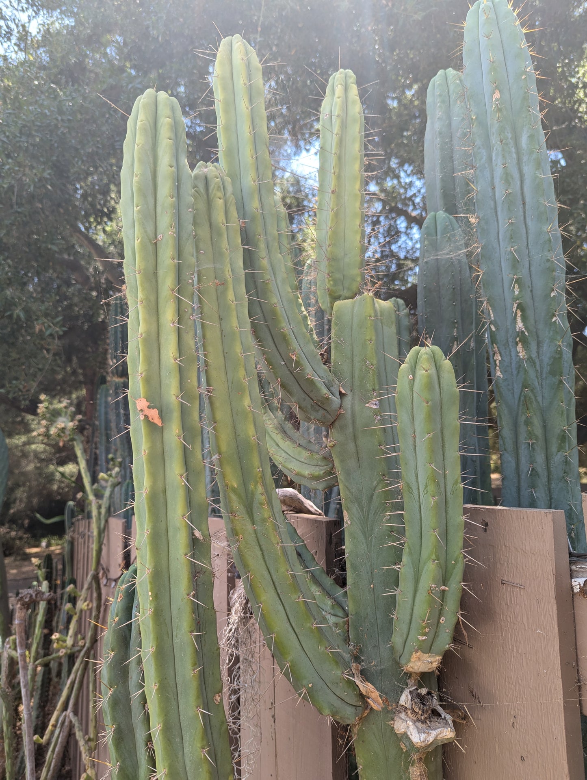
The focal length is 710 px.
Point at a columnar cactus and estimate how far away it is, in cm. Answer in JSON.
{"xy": [462, 270], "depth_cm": 142.7}
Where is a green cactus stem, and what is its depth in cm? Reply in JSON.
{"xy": [254, 474], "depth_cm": 101.0}
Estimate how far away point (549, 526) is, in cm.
92.0
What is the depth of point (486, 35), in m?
1.24
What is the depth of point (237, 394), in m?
1.01
